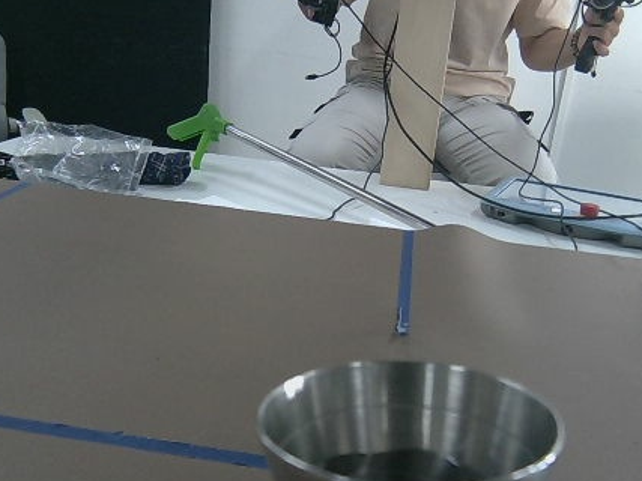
Looking through the camera, the spot at pixel <166, 235> is about 631 mm away.
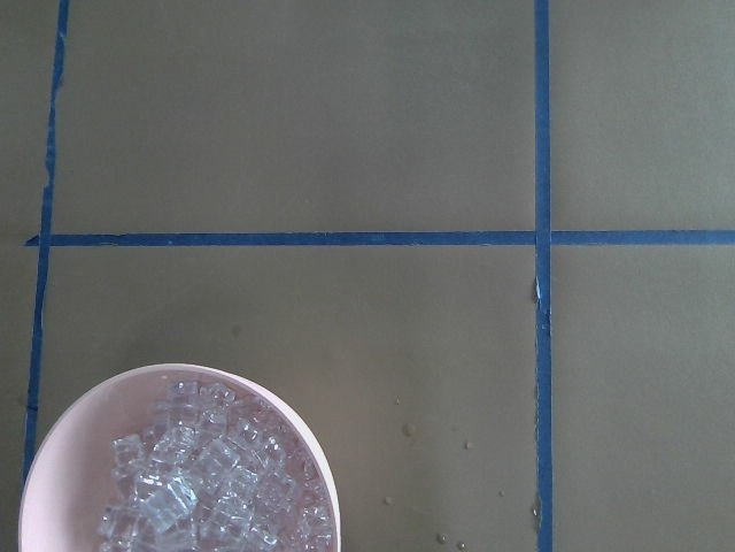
Looking through the camera, the spot at pixel <541, 186> is about 393 mm away.
